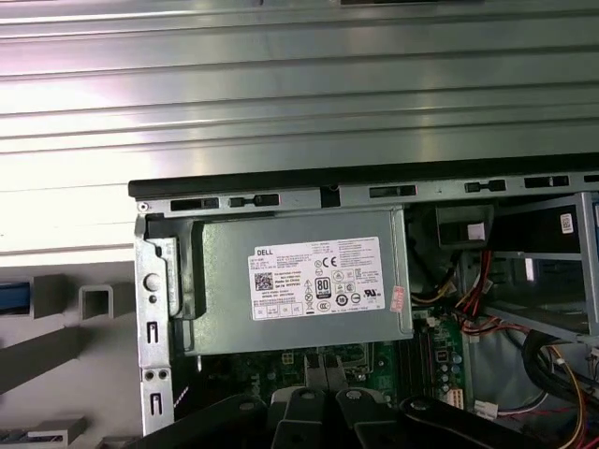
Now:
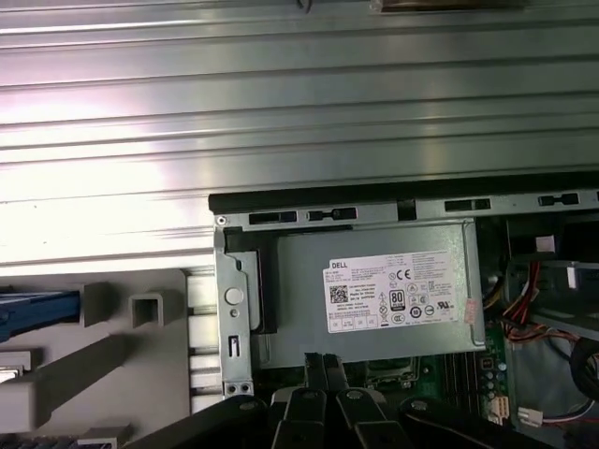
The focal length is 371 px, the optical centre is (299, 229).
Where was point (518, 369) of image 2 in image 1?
[475, 361]
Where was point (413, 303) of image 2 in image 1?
[339, 291]
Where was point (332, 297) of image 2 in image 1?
[257, 285]
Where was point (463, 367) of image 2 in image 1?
[418, 359]
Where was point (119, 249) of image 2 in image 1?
[76, 241]
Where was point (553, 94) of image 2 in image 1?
[513, 87]
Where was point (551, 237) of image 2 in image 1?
[481, 224]
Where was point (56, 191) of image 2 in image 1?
[13, 183]
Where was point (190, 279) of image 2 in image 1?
hidden
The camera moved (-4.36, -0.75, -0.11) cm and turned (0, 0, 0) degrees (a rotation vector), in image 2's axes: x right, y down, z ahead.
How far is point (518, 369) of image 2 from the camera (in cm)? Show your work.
Same point in image 1: (475, 361)
Lens distortion: small
Corrected for the turn = (475, 361) rotated by (0, 0, 0) degrees = (475, 361)
Parallax in x = 475 - 518 = -43 px
Pixels from centre = 475 - 299 = 176 px
Depth = (focal length · move right - pixels from centre · move ahead) / parallax = (371 · (-4.36) - 176 · (-0.11)) / (-43) = (-1617.56 - (-19.36)) / (-43) = -1598.2 / (-43) = 37.2 cm
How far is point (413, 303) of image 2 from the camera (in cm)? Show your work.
Same point in image 1: (339, 291)
Lens distortion: small
Corrected for the turn = (339, 291) rotated by (0, 0, 0) degrees = (339, 291)
Parallax in x = 339 - 413 = -74 px
Pixels from centre = 339 - 299 = 40 px
Depth = (focal length · move right - pixels from centre · move ahead) / parallax = (371 · (-4.36) - 40 · (-0.11)) / (-74) = (-1617.56 - (-4.4)) / (-74) = -1613.16 / (-74) = 21.8 cm
